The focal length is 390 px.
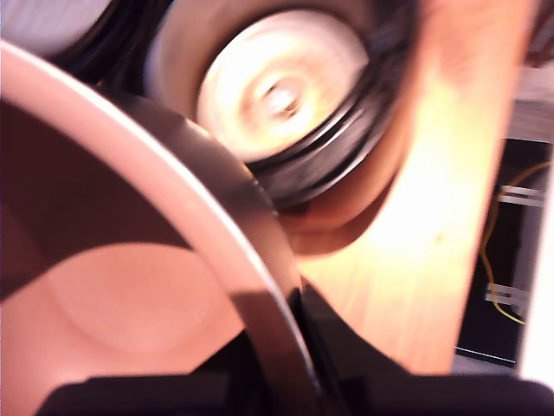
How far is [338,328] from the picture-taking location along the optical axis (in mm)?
98

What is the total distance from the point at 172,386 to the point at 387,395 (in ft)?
0.099

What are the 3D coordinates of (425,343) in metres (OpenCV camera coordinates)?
(0.143, 0.135, 0.389)

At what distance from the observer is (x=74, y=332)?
16.6 centimetres

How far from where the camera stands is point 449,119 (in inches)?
16.59

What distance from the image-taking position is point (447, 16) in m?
0.443

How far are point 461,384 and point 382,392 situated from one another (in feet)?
0.037

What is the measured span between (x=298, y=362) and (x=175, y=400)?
3.6 cm

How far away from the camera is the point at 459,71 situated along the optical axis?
428 millimetres

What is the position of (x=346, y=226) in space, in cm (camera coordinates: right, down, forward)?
(7.2, 2.2, 42.4)

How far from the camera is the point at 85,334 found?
0.546ft

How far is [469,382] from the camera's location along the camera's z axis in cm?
5.5

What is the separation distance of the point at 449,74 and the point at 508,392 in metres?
0.441

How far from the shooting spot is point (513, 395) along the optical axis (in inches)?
2.05

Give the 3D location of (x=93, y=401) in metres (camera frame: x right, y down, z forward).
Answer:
(-0.026, 0.027, 0.055)

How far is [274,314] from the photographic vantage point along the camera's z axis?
0.082 meters

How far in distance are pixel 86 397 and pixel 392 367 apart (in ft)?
0.187
